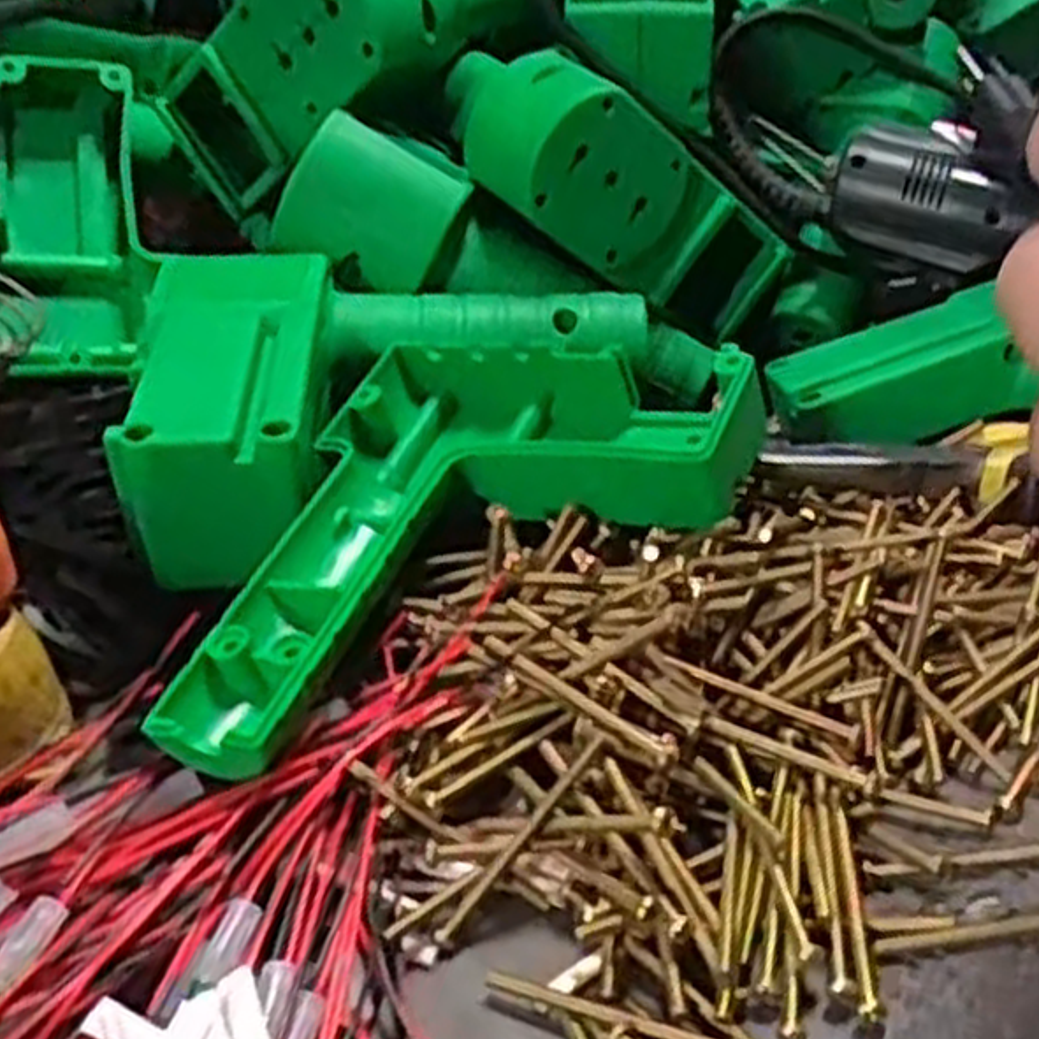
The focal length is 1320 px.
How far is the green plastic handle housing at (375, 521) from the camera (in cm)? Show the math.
Opposite edges: (144, 723), (759, 389)
True span ≈ 17.8 cm
Span in pixels = √((759 - 144)² + (723 - 389)²) = 700 px
Depth = focal length · true span / span in pixels = 1320 · 17.8 / 700 = 33.6 cm
